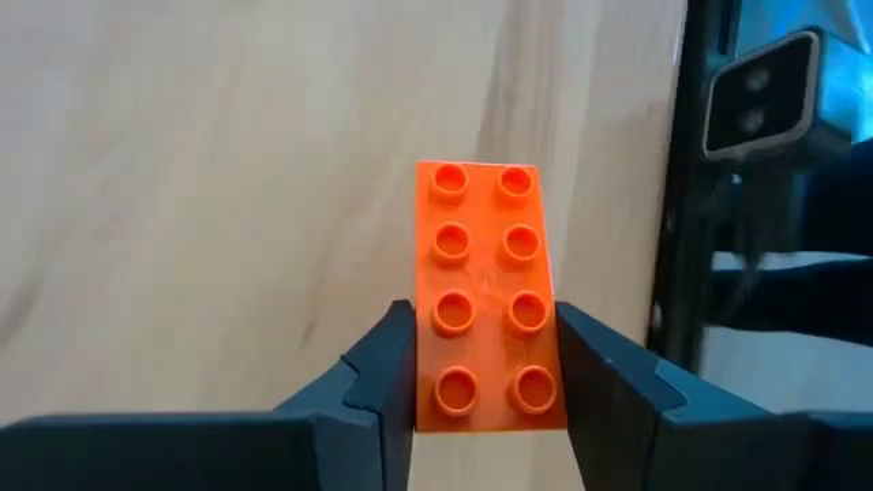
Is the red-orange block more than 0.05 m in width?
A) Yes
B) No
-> B
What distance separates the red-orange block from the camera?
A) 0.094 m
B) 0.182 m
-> A
